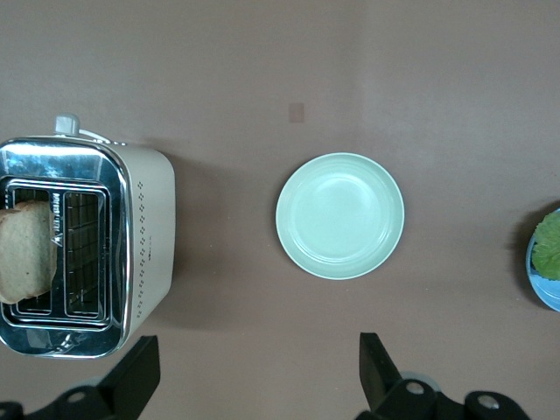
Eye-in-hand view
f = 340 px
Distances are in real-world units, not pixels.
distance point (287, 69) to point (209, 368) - 510 millimeters
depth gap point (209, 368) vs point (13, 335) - 204 millimeters
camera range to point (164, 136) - 526 millimeters
